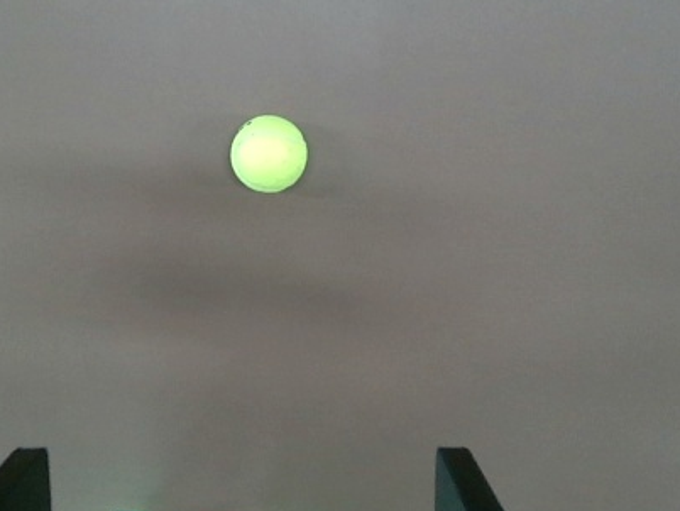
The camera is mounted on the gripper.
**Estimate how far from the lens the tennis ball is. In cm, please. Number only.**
54.5

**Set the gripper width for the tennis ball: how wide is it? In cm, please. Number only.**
6.4

